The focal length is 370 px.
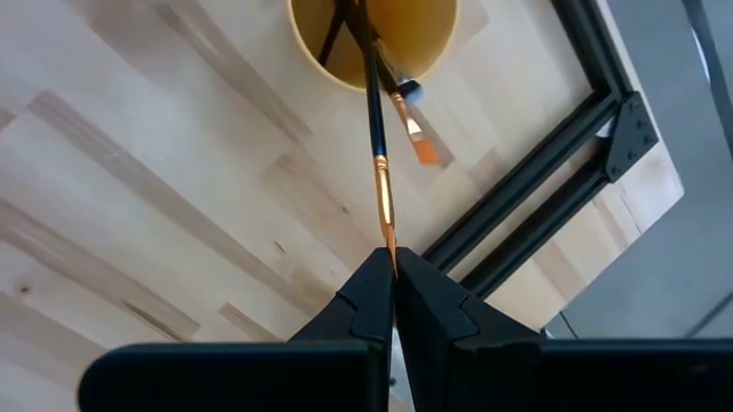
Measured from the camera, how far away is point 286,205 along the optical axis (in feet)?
0.965

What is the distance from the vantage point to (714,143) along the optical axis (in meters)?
1.636

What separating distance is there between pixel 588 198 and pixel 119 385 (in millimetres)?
395

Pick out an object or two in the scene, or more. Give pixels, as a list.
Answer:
- paintbrush [380,160]
- orange cup [410,32]

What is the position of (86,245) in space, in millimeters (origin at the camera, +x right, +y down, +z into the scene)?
(-196, 30, 262)

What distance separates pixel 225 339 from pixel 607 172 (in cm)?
37.3

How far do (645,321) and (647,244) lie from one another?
0.444 meters

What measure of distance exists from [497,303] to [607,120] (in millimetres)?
204

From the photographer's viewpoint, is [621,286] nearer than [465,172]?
No

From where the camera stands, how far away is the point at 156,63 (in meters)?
0.241

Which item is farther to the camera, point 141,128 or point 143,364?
point 141,128

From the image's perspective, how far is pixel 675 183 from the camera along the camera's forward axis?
0.408 metres

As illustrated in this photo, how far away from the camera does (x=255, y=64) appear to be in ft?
0.846

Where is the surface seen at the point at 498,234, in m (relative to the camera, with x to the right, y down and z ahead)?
(0.129, 0.030, 0.361)

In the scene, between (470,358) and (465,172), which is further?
(465,172)

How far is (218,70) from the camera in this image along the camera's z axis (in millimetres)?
252

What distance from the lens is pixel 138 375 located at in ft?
0.117

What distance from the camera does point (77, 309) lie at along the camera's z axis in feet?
0.895
